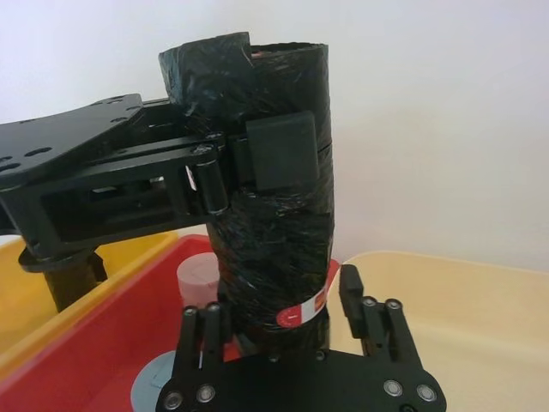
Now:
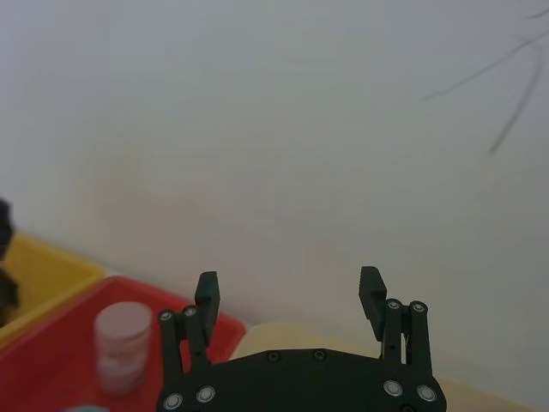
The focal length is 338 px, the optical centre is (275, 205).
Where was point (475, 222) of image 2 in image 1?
out of view
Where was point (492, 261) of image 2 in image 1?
out of view
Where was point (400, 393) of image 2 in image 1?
on the gripper
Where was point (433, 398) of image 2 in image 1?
on the gripper
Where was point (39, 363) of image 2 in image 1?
[131, 324]
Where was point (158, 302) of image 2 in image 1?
hidden
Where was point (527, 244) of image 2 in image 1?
out of view
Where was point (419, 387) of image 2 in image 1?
on the gripper
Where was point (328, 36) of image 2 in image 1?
out of view
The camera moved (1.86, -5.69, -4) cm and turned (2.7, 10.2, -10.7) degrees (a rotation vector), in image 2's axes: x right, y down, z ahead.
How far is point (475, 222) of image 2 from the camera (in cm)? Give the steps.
Same point in image 1: out of view, so can't triangulate
Depth ≈ 34.4 cm
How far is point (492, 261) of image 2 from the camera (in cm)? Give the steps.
Same point in image 1: out of view, so can't triangulate
Depth ≈ 35.1 cm
